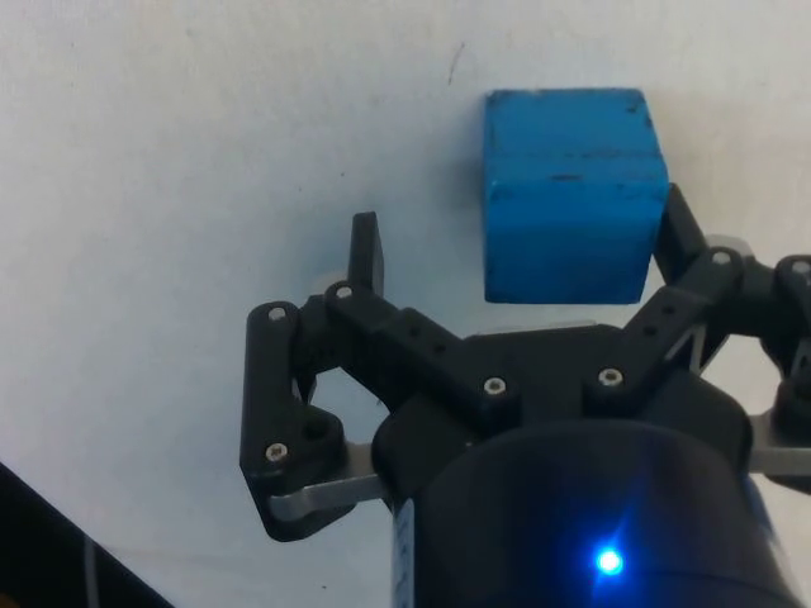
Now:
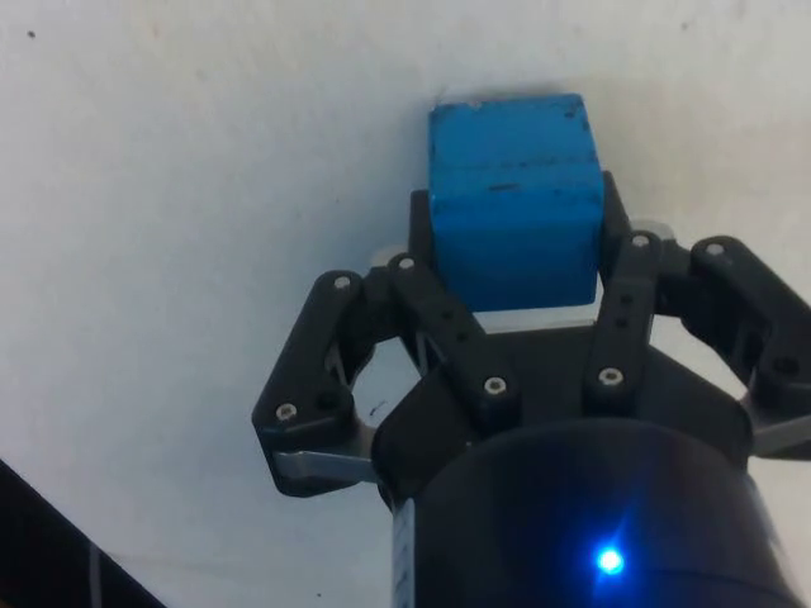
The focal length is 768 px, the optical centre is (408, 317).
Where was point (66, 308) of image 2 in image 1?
[54, 292]
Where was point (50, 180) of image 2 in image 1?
[32, 153]
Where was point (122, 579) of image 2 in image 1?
[119, 572]
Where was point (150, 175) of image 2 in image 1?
[141, 147]
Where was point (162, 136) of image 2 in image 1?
[154, 104]
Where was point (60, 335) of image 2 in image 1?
[47, 320]
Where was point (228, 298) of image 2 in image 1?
[227, 282]
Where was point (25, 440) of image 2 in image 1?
[15, 430]
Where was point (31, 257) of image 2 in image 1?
[14, 237]
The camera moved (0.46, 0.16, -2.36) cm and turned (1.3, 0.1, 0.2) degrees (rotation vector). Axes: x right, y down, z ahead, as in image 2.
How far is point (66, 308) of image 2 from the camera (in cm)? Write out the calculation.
In image 1: (54, 292)
Lens distortion: small
Without the rotation = (54, 292) rotated by (-1.3, -0.1, -0.2) degrees = (52, 311)
Disparity in x = 52 - 66 = -14 px
Pixels from centre = 52 - 408 = -356 px
Depth = (focal length * move right - pixels from centre * move ahead) / disparity = (768 * 0.46 - (-356) * (-2.36)) / (-14) = (353.28 - 840.16) / (-14) = -486.88 / (-14) = 34.8 cm
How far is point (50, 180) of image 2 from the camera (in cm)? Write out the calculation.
In image 1: (32, 153)
Lens distortion: small
Without the rotation = (32, 153) rotated by (-1.3, -0.1, -0.2) degrees = (32, 172)
Disparity in x = 32 - 50 = -18 px
Pixels from centre = 32 - 408 = -376 px
Depth = (focal length * move right - pixels from centre * move ahead) / disparity = (768 * 0.46 - (-376) * (-2.36)) / (-18) = (353.28 - 887.36) / (-18) = -534.08 / (-18) = 29.7 cm
